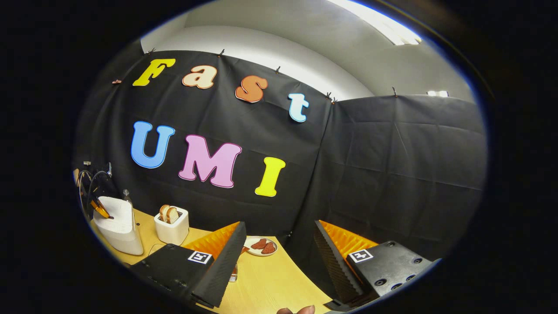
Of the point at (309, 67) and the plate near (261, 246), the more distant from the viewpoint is the point at (309, 67).
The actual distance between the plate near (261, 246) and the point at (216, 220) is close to 36.9 centimetres.
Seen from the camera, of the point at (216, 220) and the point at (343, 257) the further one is the point at (216, 220).
